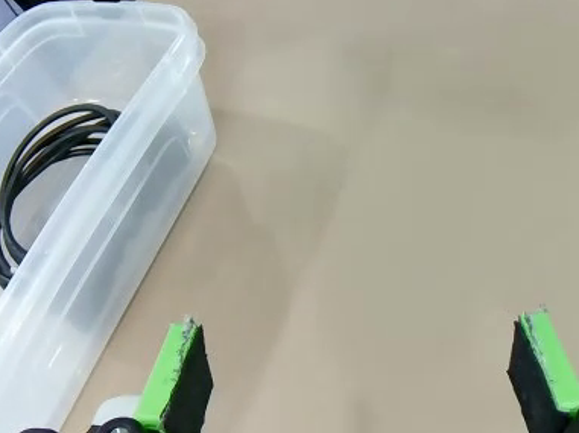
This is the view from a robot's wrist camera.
What distance separates the container near x=166, y=32 from the camera in inches?
Answer:
around 14.6 inches
Where along the depth axis is the surface at x=113, y=389, counting from the camera in inches?
Answer:
around 13.4 inches
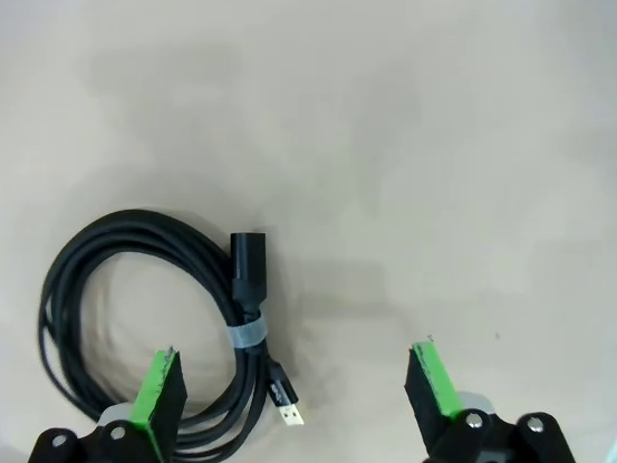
What distance separates the table near x=443, y=136 from the camera in inches?
Answer:
around 7.0 inches
Where along the depth axis is the surface at x=225, y=353, counting from the camera in inches?
Answer:
around 7.8 inches
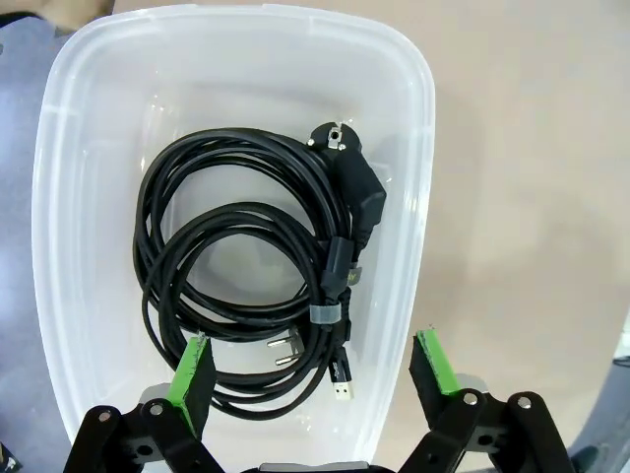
What distance separates the surface at x=34, y=85 from the camera in inches?
Answer:
around 39.0 inches
Where along the depth axis is the surface at x=194, y=367, counting from the camera in inches?
Answer:
around 4.5 inches
